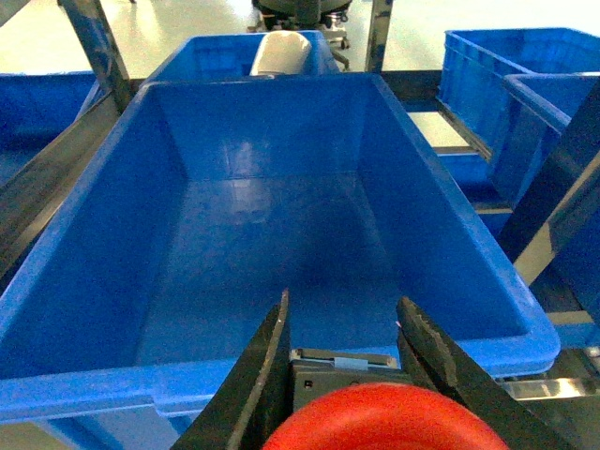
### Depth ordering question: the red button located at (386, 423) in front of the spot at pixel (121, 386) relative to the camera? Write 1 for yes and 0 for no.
1

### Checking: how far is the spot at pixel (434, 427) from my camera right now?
Approximately 7 cm

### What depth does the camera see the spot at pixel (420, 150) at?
Approximately 39 cm

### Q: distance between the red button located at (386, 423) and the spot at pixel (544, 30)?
Approximately 119 cm

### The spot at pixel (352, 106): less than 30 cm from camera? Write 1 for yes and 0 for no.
0

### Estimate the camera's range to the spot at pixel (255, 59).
Approximately 86 cm

